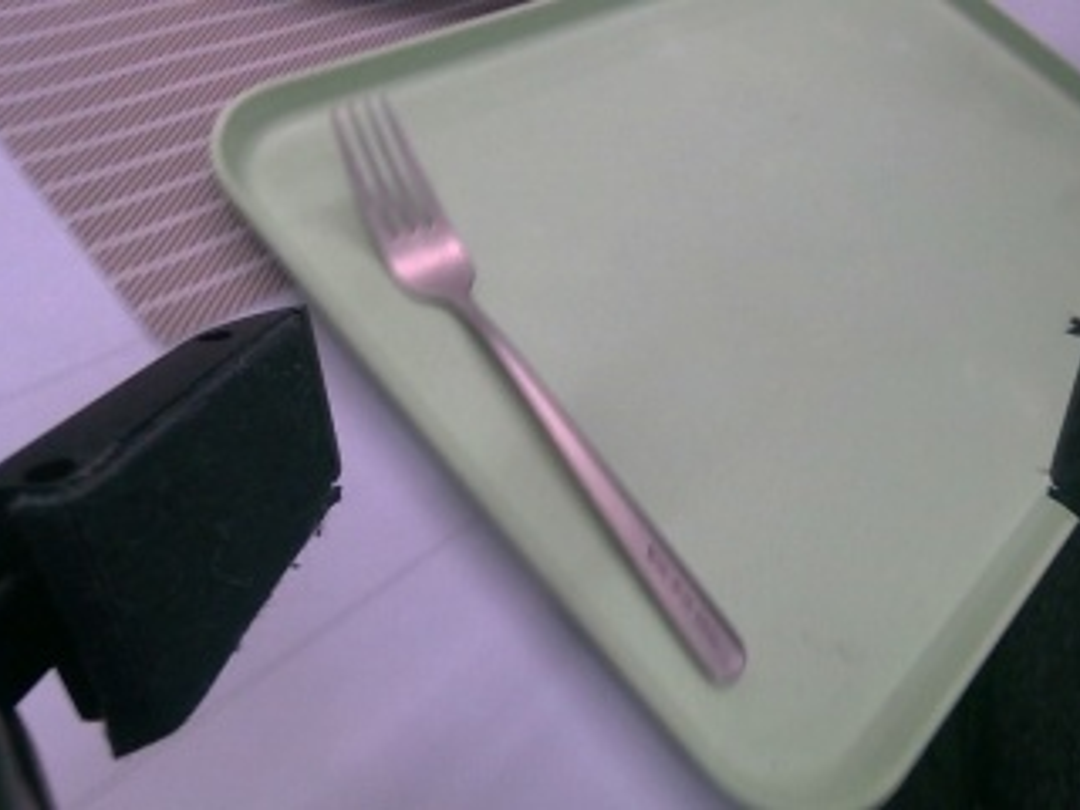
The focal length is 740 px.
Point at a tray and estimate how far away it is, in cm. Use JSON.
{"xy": [801, 204], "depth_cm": 28.1}
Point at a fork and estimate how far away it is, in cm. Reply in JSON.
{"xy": [403, 214], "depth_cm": 23.0}
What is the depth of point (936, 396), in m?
0.250
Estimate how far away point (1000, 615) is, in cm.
20.6
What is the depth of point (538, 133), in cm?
26.4
